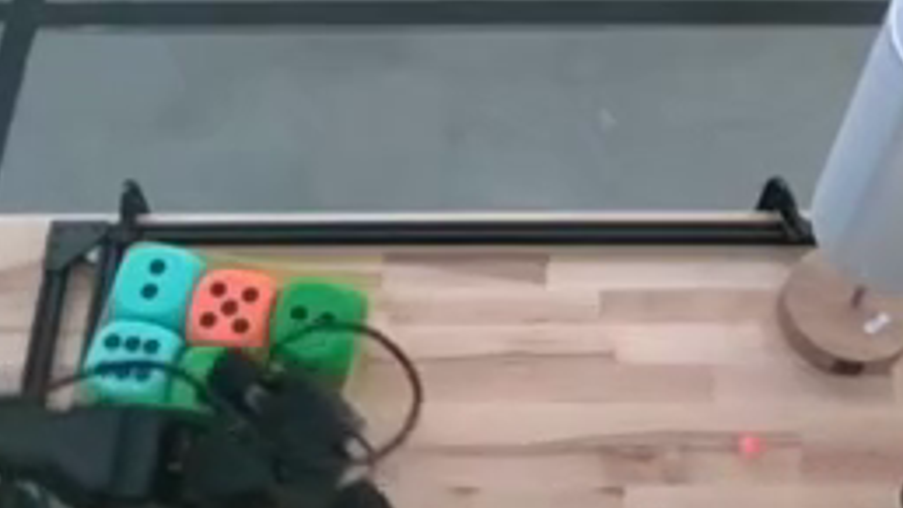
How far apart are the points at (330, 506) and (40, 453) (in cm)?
22.9
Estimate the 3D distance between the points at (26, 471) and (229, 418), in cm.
19.7
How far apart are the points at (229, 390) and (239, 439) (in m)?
0.070
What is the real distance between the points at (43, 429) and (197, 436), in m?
0.098
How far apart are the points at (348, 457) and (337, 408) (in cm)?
7.3
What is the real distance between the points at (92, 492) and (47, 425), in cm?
5.3
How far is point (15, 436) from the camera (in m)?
0.715
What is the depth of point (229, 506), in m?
0.760
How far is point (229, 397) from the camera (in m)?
0.891
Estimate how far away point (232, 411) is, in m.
0.893
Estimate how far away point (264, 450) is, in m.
0.734
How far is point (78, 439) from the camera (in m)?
0.729
